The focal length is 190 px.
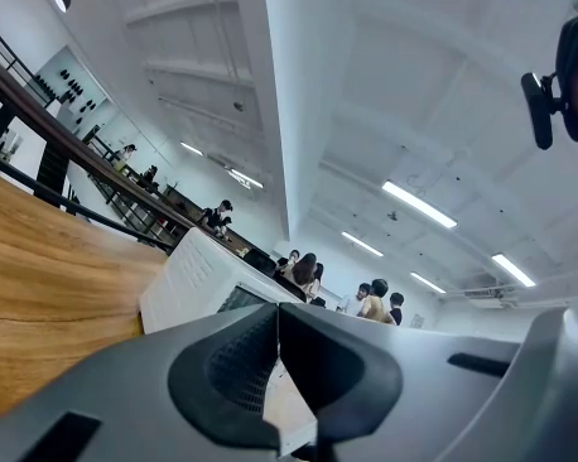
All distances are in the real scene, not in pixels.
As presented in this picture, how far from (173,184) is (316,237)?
4.881 metres

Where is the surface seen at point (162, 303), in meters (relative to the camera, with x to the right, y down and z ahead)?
(-0.264, 0.159, 0.347)

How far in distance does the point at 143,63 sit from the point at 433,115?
6797 millimetres

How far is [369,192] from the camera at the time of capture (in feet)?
12.511

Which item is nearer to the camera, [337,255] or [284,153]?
[284,153]

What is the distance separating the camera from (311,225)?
5743 mm

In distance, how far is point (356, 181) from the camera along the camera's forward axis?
3697 millimetres

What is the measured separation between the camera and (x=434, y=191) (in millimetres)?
2920

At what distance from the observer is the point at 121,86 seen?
3.200 metres

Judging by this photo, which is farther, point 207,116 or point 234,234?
point 234,234

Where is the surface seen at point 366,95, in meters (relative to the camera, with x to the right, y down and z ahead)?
(1.131, -1.885, 2.220)

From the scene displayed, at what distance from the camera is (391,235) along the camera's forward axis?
15.467 feet

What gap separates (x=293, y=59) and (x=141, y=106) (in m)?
5.922

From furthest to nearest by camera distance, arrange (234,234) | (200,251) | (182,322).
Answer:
(234,234), (200,251), (182,322)

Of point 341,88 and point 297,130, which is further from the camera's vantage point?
point 341,88

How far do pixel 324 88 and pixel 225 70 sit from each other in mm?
2229

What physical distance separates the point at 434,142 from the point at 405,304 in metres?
4.760

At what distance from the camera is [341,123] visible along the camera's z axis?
9.341ft

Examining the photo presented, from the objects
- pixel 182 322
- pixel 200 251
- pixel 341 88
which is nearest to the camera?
pixel 182 322

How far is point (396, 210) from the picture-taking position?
12.391ft

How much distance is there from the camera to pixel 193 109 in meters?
4.220

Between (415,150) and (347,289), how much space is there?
4001 mm

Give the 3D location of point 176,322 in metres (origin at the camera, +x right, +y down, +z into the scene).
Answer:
(-0.195, 0.166, 0.291)
